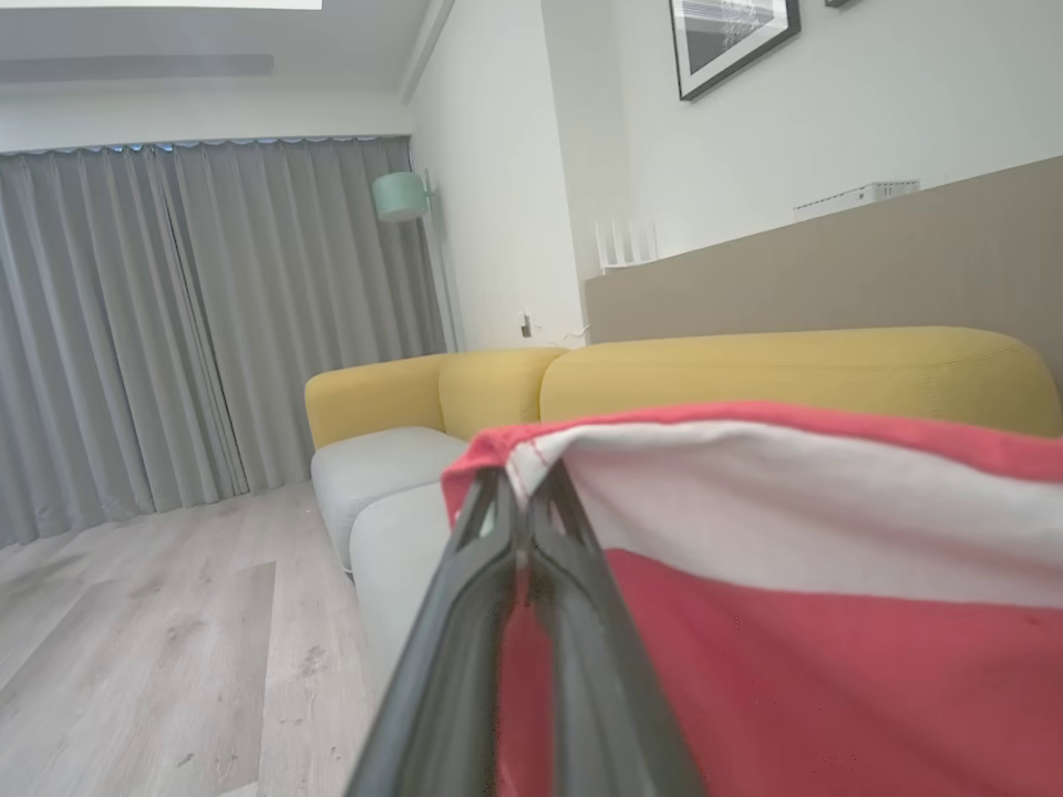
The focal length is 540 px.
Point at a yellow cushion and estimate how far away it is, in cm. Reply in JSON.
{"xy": [919, 372], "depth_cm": 65.4}
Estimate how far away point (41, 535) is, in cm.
291.8
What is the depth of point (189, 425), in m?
3.125
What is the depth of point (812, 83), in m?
1.271
